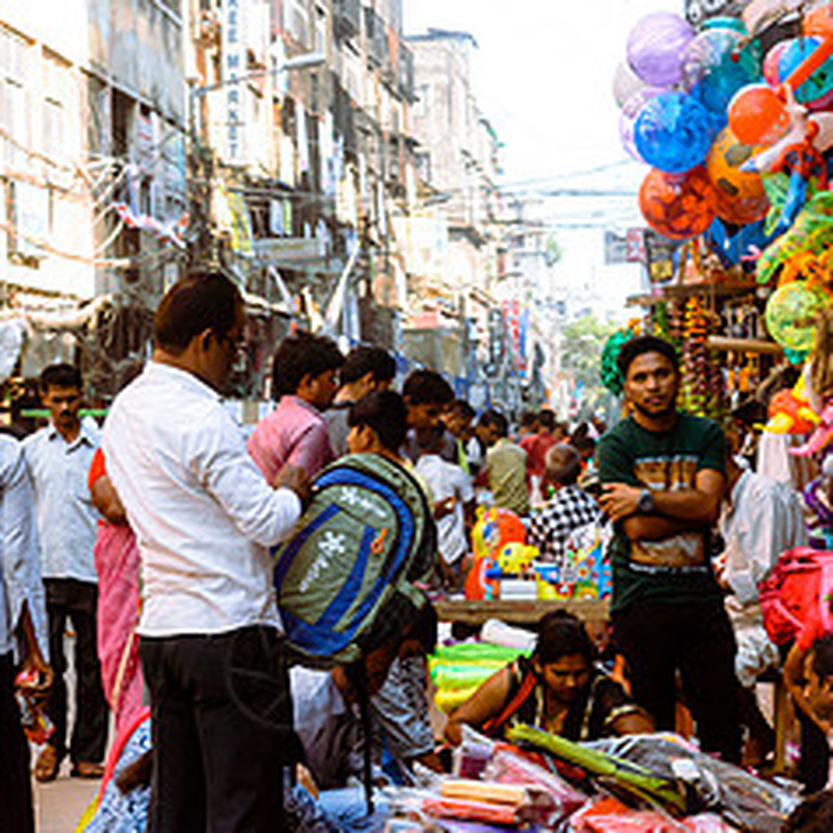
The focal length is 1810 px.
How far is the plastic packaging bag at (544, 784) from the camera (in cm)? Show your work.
Edges: (494, 744), (582, 806)
Physical span ~ 36.7 cm
Span in the image = sqrt((582 - 494)**2 + (806 - 744)**2) = 108 px
Distance = focal length * physical span / span in the image = 1810 * 36.7 / 108 = 615.1 cm
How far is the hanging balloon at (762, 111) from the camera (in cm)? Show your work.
Edges: (726, 116), (790, 116)
Physical span ~ 27.5 cm
Span in the image = 790 - 726 = 64 px
Distance = focal length * physical span / span in the image = 1810 * 27.5 / 64 = 777.7 cm
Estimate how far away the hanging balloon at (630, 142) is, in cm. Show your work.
Edges: (623, 113), (634, 160)
Physical span ~ 26.3 cm
Span in the image = sqrt((634 - 623)**2 + (160 - 113)**2) = 48 px
Distance = focal length * physical span / span in the image = 1810 * 26.3 / 48 = 991.7 cm
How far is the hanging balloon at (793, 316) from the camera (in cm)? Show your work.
Edges: (815, 285), (789, 361)
Physical span ~ 31.4 cm
Span in the image = sqrt((815 - 789)**2 + (361 - 285)**2) = 80 px
Distance = focal length * physical span / span in the image = 1810 * 31.4 / 80 = 710.4 cm
